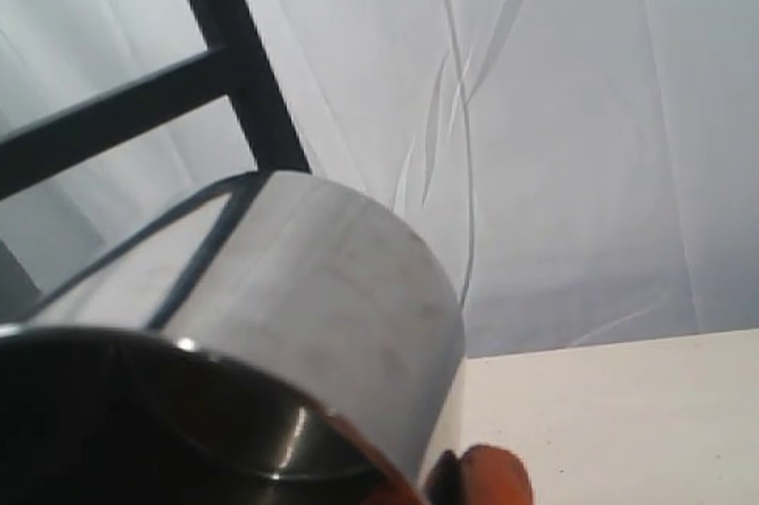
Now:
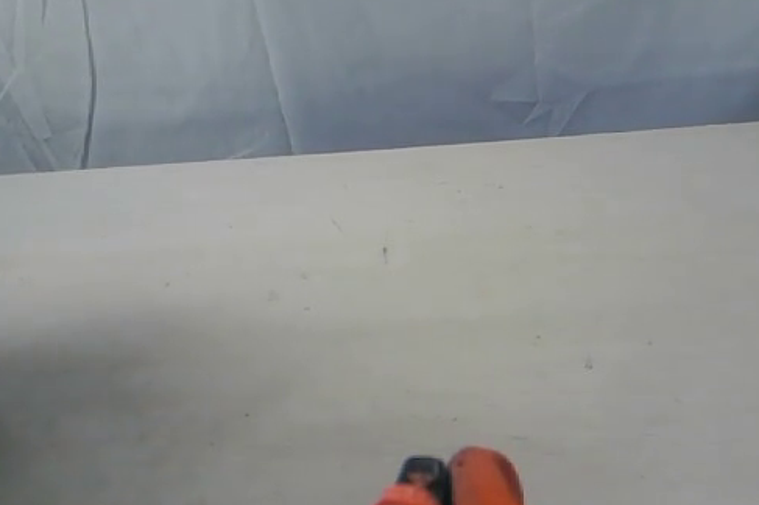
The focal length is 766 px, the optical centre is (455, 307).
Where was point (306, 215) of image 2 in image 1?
out of view
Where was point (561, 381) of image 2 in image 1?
out of view
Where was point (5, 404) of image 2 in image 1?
out of view
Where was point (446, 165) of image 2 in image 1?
out of view
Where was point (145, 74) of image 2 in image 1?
[529, 243]
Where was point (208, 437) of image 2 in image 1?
out of view
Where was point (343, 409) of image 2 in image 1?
out of view
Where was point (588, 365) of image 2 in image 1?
out of view
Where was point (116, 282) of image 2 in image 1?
out of view
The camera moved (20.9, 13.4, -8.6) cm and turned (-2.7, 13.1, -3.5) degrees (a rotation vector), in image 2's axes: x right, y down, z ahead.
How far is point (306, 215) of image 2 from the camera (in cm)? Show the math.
Match in image 1: out of view, so can't triangulate
Depth ≈ 57.2 cm
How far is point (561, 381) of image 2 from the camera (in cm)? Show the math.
Match in image 1: out of view, so can't triangulate
Depth ≈ 39.6 cm
